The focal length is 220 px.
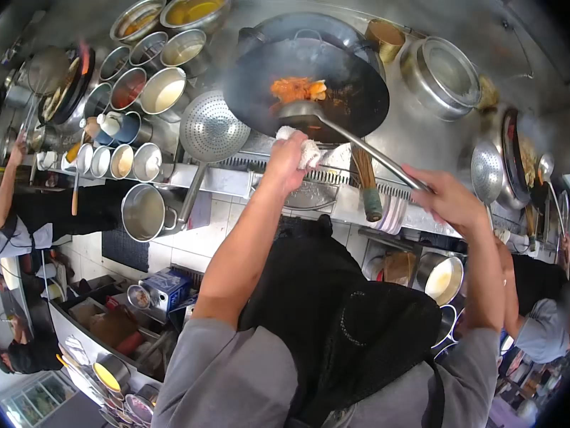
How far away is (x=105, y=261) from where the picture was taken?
60.78 inches

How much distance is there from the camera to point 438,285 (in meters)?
0.585

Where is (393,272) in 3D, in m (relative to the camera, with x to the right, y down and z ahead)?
(0.529, 0.281, 0.951)

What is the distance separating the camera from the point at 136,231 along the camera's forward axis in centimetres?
89.5

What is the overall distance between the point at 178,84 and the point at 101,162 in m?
0.412

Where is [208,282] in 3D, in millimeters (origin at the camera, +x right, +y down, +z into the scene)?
(-120, 107, 317)

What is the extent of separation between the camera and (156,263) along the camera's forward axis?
148.9cm

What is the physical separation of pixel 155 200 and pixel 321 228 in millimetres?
996

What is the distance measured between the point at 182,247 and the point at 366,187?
138.4 centimetres

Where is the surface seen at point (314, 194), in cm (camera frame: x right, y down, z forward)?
(8.6, -5.8, 64.2)

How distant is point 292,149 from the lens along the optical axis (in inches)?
14.05

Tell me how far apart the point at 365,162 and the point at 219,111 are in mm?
500

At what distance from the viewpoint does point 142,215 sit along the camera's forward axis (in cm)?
93.2

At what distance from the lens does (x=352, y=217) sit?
62.5 centimetres

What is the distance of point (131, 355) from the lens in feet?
2.290

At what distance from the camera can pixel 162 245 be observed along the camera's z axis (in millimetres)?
1490
